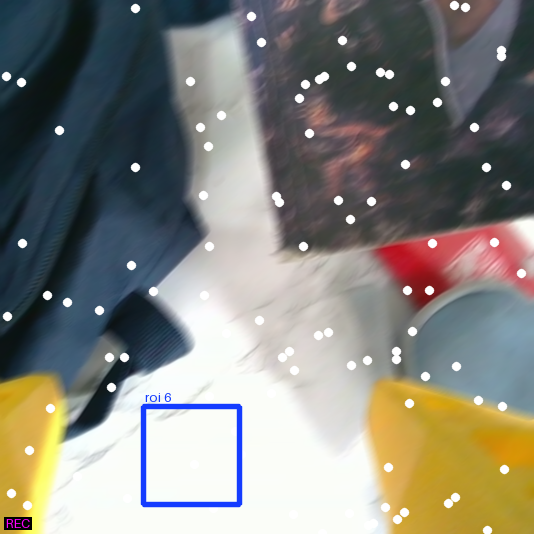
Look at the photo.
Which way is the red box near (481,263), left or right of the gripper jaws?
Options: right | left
right
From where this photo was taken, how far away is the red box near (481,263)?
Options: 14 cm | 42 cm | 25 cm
25 cm
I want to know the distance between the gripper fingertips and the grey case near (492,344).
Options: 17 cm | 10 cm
17 cm
